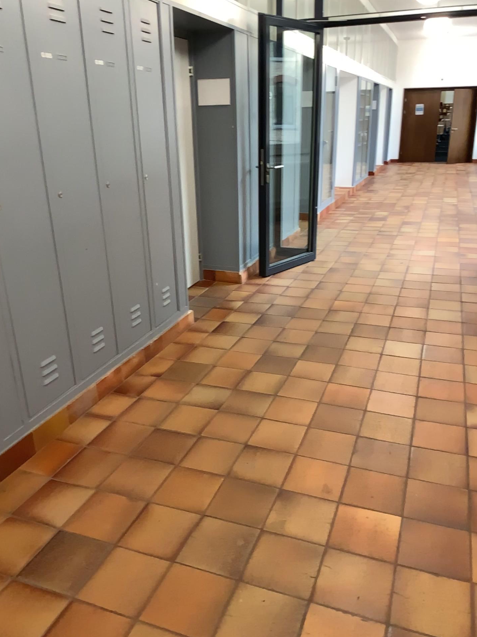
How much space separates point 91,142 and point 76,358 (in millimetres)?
1137

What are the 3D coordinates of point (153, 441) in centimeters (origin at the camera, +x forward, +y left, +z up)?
(264, 42, -61)

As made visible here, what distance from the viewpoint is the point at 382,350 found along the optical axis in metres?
3.57

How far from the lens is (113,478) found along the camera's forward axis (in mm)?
2364

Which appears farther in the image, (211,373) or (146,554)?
(211,373)

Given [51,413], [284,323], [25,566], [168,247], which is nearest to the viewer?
[25,566]

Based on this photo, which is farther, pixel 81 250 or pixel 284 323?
pixel 284 323

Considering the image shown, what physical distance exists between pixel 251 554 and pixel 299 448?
69 cm

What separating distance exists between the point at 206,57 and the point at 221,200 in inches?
47.4

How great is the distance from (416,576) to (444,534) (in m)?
0.25

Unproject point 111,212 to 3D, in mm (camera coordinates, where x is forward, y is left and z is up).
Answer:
(3003, 720, 598)

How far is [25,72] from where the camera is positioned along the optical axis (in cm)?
227

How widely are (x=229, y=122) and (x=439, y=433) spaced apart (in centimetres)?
326

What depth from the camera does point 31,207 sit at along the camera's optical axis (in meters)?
2.39

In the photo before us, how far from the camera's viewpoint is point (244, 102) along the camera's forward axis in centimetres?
473

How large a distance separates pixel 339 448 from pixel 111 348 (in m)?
1.47

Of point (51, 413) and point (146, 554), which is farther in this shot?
point (51, 413)

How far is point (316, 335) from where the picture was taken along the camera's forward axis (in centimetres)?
383

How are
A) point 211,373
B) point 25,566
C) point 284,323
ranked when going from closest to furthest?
point 25,566 → point 211,373 → point 284,323

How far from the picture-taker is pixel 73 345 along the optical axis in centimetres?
282

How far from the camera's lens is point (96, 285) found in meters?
2.95

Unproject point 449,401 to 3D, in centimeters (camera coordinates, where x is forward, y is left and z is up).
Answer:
(292, -116, -45)

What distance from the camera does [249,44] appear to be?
15.2 ft
